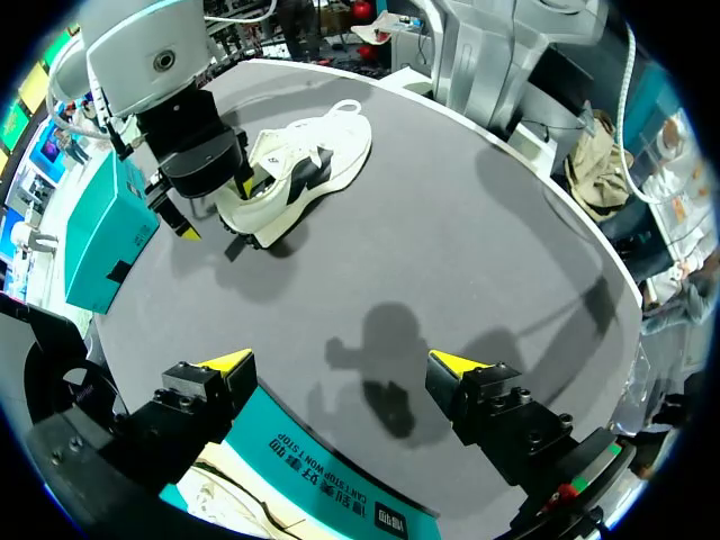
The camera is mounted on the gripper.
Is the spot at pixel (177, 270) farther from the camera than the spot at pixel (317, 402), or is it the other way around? I think the spot at pixel (177, 270).
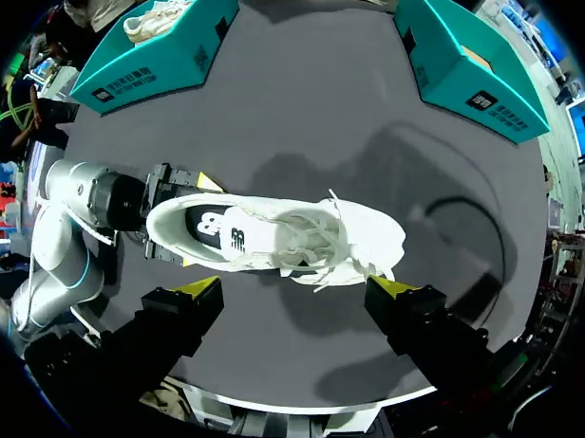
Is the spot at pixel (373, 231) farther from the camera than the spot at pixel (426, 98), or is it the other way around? I think the spot at pixel (426, 98).
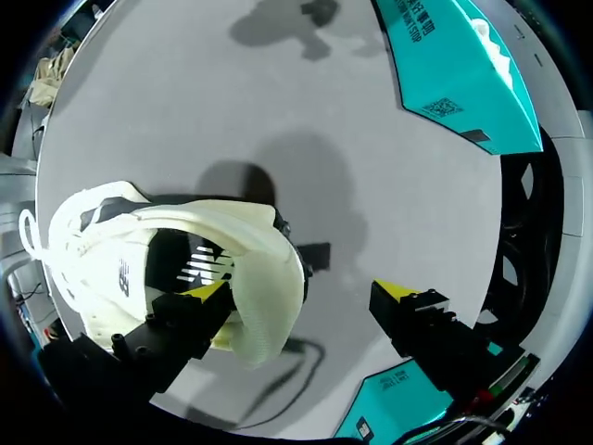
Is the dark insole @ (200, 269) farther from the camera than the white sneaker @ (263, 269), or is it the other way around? I think the dark insole.
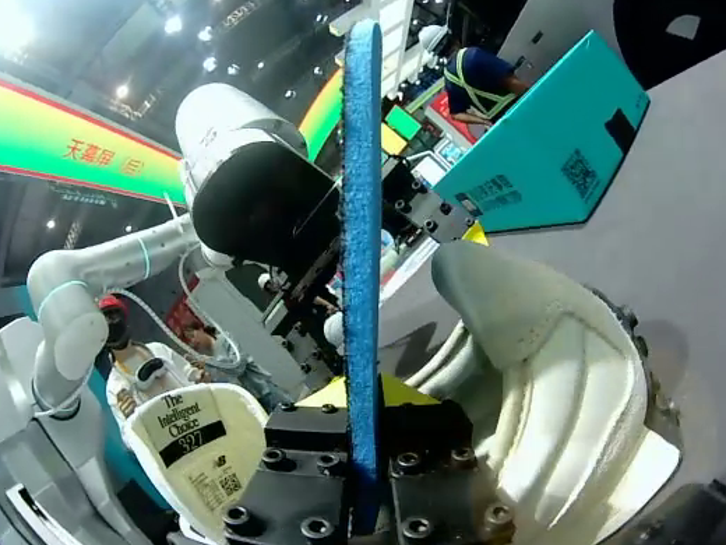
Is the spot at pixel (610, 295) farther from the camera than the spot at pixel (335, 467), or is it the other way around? I think the spot at pixel (610, 295).
